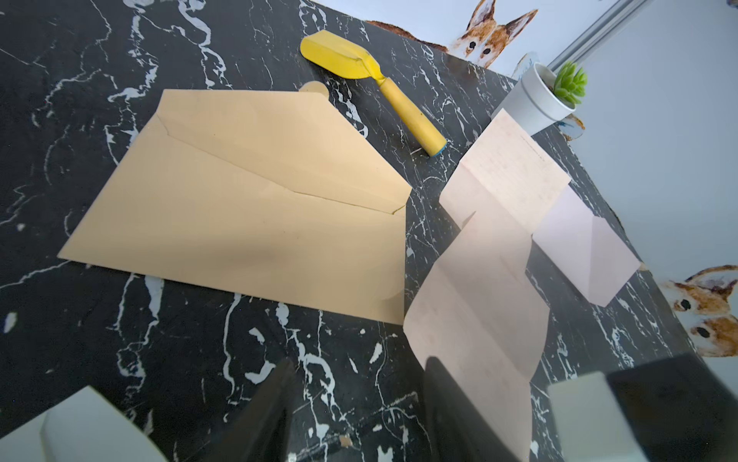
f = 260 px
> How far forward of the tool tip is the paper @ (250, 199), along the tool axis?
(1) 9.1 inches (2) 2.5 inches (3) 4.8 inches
3
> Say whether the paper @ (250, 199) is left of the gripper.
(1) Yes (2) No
1
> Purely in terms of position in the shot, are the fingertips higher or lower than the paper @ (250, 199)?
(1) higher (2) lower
2
